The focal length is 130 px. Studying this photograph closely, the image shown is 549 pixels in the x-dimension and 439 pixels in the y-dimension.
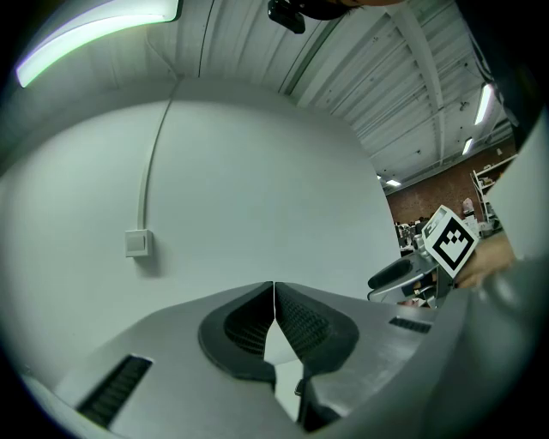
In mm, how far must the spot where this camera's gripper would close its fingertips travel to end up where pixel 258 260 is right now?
413

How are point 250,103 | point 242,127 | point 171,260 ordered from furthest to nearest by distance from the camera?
point 250,103 > point 242,127 > point 171,260

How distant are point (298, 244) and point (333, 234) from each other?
0.255 meters

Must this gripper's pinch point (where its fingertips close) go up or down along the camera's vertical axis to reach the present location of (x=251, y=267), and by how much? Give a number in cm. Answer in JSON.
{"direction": "down", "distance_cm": 13.0}

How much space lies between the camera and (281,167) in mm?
681

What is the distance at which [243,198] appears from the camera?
0.545m

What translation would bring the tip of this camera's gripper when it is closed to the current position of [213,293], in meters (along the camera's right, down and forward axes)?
(-0.224, 0.209, 0.291)

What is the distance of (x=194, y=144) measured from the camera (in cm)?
51.2

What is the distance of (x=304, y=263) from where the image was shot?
1.903 ft

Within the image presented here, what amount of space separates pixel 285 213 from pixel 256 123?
1.985 ft

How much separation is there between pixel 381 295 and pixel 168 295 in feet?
1.914

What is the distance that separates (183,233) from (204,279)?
18.4 cm

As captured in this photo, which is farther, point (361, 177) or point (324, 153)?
point (361, 177)

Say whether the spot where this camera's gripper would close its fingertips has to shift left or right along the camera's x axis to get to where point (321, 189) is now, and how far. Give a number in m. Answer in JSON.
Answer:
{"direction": "right", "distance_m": 0.284}

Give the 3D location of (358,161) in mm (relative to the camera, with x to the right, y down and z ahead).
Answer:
(889, -619, 1170)

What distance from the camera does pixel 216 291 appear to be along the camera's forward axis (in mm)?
408

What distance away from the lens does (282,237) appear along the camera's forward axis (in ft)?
1.872

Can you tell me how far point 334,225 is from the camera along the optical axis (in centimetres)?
73.5

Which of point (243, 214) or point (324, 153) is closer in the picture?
point (243, 214)

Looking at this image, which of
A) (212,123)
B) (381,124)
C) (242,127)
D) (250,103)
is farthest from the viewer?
(381,124)

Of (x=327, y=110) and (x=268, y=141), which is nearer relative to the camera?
(x=268, y=141)

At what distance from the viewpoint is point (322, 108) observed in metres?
1.234

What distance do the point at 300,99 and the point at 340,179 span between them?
2.740 ft

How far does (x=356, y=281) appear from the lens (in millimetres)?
703

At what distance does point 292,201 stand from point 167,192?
55.5cm

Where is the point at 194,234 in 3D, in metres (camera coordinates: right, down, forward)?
(-0.292, 0.054, 0.431)

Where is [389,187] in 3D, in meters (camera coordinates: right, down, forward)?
(4.905, -1.395, 4.407)
